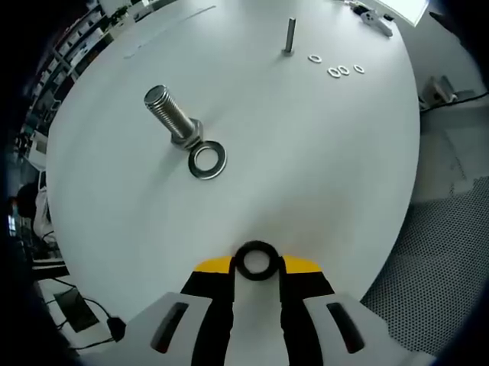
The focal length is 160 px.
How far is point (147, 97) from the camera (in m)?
0.078
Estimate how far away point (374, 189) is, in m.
0.131
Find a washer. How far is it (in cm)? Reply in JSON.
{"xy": [211, 173], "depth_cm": 13.6}
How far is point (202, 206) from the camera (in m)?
0.133
